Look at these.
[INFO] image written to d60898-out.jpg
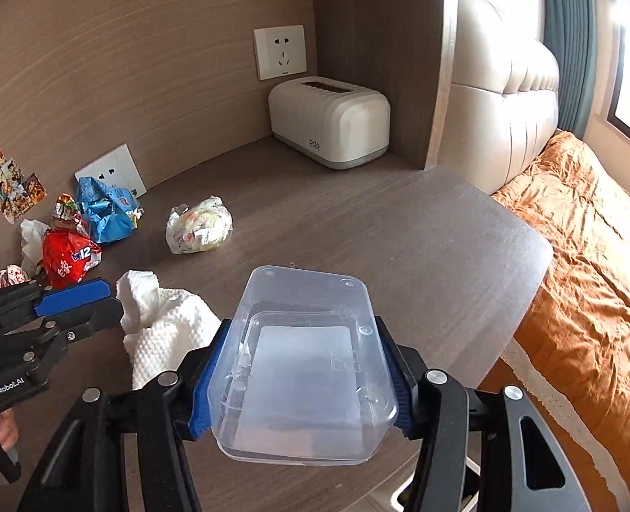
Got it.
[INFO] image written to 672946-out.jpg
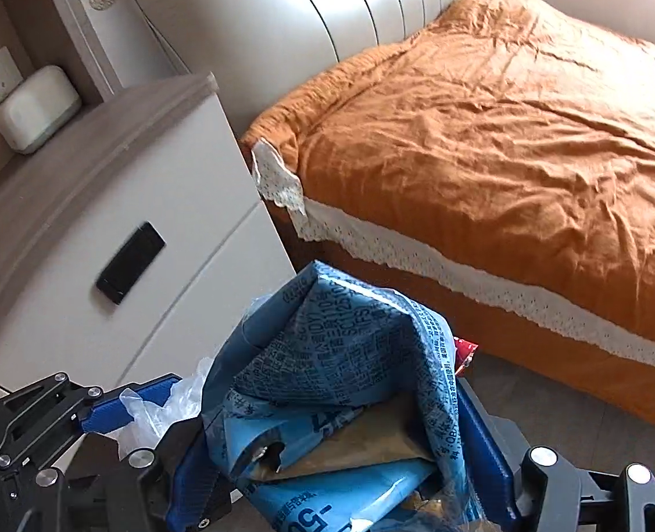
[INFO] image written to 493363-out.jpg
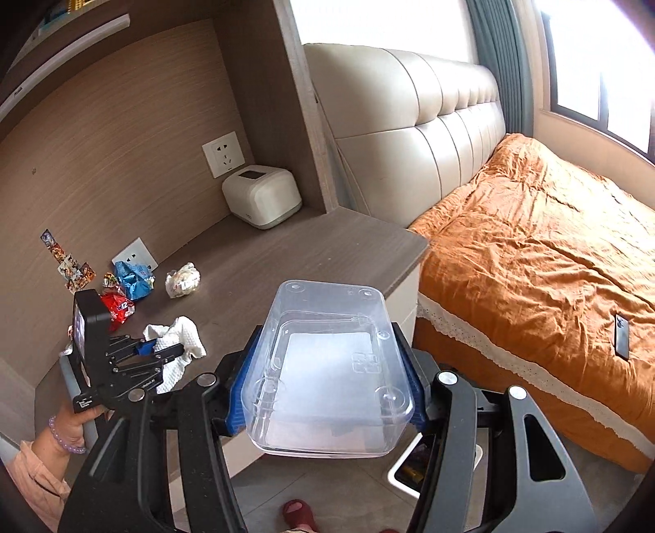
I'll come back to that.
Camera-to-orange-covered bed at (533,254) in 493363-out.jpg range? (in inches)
24.0 in.

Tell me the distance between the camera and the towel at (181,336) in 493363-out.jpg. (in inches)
11.3 in.

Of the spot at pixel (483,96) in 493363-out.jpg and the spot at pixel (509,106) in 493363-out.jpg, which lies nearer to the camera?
The spot at pixel (483,96) in 493363-out.jpg.

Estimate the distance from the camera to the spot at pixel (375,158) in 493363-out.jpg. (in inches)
23.4 in.

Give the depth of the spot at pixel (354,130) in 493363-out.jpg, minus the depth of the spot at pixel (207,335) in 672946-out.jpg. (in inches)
6.1 in.

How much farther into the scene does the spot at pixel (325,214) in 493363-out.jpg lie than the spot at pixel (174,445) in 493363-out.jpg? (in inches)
11.0 in.

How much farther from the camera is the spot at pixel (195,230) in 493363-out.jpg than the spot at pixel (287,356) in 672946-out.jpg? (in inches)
17.4 in.

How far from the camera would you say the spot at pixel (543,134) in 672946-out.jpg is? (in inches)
22.0 in.

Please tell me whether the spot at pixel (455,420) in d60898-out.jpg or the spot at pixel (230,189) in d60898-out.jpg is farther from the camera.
The spot at pixel (230,189) in d60898-out.jpg.

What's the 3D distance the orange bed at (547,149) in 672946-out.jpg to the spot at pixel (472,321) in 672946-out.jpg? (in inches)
14.0 in.

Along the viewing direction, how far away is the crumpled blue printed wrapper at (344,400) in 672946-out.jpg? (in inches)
3.4 in.

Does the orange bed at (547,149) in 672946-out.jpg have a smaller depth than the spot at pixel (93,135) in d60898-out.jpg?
No.

